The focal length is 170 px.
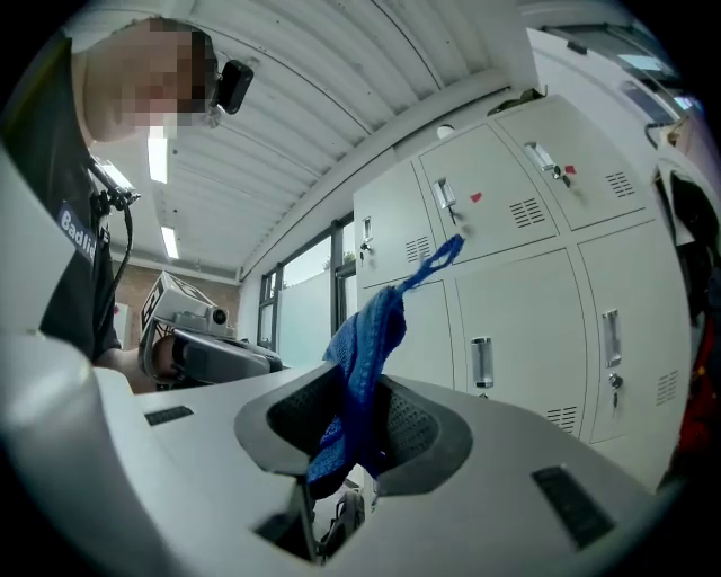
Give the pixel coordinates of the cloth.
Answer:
[361, 361]

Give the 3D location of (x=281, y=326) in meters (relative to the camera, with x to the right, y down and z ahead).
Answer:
(-1.334, 0.733, 2.710)

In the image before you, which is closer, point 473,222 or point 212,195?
point 473,222

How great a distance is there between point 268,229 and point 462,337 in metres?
3.01

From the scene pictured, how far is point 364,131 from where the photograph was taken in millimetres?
1247

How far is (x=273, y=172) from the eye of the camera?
5.118 ft

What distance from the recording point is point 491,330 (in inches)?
11.96

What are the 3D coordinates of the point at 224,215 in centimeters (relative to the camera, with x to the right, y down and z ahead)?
(-198.4, -99.7, 203.3)

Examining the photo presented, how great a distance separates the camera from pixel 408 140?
45.54 inches

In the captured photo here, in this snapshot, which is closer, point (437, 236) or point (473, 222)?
point (473, 222)

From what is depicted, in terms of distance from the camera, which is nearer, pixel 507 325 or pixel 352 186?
pixel 507 325

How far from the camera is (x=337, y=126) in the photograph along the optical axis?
1181mm

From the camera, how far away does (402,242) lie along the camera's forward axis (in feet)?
1.65

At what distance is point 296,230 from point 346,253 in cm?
91.1

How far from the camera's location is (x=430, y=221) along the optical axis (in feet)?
1.47

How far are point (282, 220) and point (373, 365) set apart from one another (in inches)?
108.86

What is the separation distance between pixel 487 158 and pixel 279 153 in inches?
69.90

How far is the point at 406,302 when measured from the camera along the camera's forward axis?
0.46 metres
